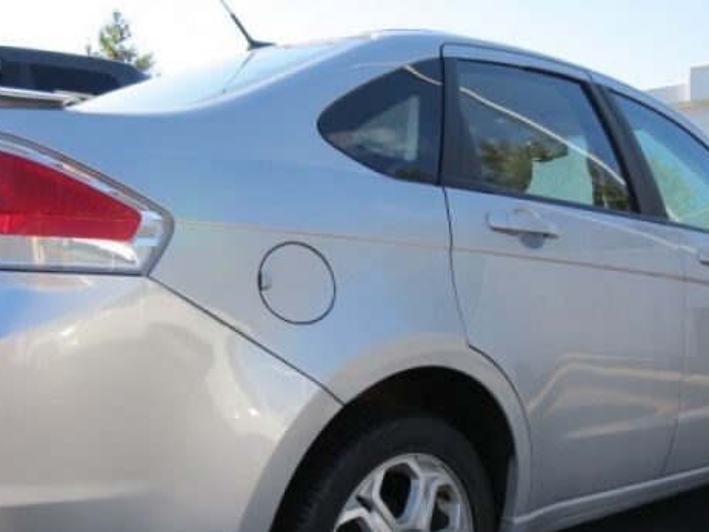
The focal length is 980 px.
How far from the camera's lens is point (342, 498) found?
220cm

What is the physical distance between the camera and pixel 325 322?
2.15 m

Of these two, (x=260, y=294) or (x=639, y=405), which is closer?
(x=260, y=294)

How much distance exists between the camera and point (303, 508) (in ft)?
7.06

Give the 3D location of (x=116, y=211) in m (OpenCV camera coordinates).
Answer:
(-0.48, -0.11, 1.95)

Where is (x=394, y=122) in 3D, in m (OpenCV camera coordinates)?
(0.10, -0.37, 2.59)

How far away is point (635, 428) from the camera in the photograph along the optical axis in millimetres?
3140

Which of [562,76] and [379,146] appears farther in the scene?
[562,76]

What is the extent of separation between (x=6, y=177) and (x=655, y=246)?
2153mm

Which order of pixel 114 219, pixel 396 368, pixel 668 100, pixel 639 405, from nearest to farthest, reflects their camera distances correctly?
1. pixel 114 219
2. pixel 396 368
3. pixel 639 405
4. pixel 668 100

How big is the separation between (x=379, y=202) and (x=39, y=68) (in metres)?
3.38

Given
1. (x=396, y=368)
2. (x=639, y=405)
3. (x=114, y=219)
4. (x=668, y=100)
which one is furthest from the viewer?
(x=668, y=100)

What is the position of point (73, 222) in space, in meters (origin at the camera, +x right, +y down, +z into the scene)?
(-0.56, -0.09, 1.92)

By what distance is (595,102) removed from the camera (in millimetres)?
3420

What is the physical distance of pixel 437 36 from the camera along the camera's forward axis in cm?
289

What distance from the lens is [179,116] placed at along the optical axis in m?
2.15

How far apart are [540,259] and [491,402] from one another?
17.1 inches

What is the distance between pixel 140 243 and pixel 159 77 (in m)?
1.12

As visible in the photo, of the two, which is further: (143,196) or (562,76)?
(562,76)

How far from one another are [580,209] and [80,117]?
161cm

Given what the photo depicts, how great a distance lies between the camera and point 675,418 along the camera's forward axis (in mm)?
3336

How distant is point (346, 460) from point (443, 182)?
2.67 feet

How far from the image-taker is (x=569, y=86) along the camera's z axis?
336 centimetres
